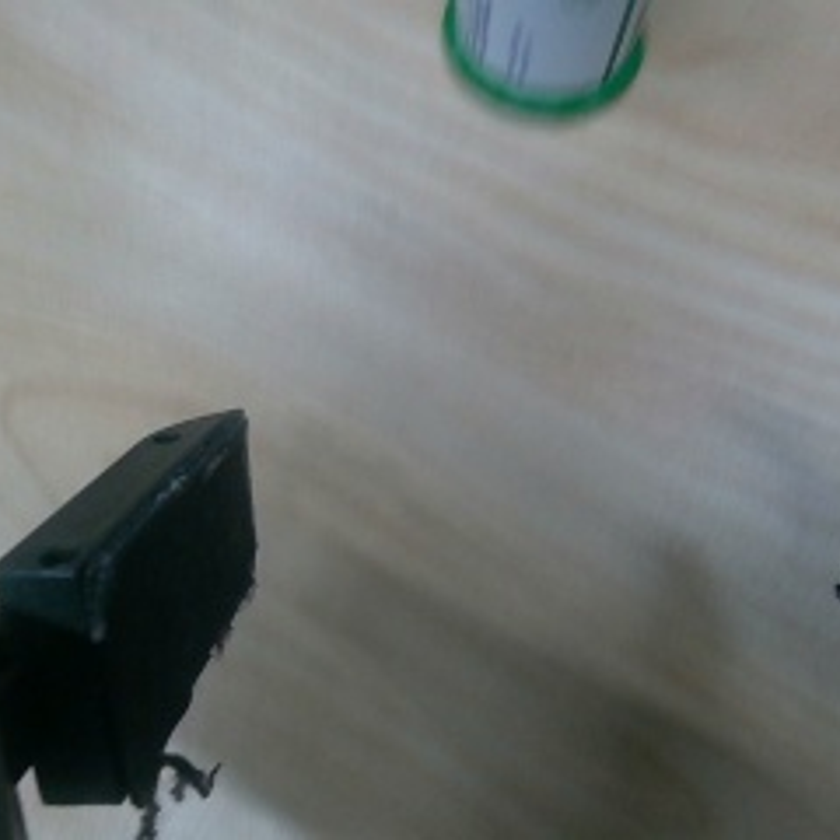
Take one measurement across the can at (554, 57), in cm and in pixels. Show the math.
Real size: about 3.6 cm
Edges: (449, 57), (642, 57)
Size in pixels = 642 - 449 = 193 px
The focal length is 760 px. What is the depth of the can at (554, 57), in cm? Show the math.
Distance from the camera = focal length * real size / size in pixels = 760 * 3.6 / 193 = 14.2 cm
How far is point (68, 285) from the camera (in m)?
0.126
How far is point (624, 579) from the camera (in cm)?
11.8
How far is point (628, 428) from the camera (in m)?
0.125
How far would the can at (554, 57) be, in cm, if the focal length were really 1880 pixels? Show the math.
Distance from the camera = focal length * real size / size in pixels = 1880 * 3.6 / 193 = 35.1 cm
